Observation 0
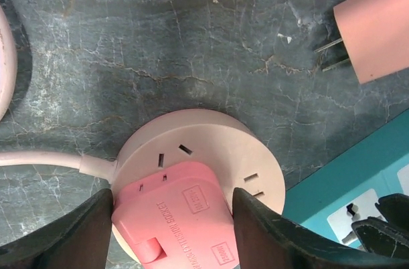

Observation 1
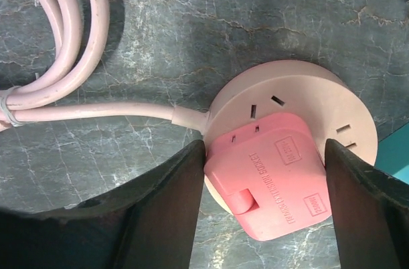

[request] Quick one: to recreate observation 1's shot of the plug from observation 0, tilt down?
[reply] Yes
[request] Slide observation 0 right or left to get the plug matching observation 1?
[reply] Right
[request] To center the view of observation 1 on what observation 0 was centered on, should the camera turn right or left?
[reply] Right
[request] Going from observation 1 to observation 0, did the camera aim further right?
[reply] Yes
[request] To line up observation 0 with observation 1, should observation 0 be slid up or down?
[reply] Up
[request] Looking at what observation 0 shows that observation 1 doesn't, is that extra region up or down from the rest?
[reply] Up
